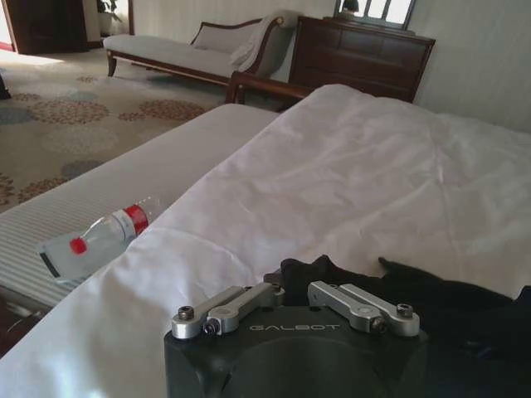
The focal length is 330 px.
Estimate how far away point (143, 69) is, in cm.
388.8
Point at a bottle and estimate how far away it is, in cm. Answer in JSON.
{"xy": [117, 228], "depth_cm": 66.9}
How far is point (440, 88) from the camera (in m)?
3.156
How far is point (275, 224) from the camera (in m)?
0.516
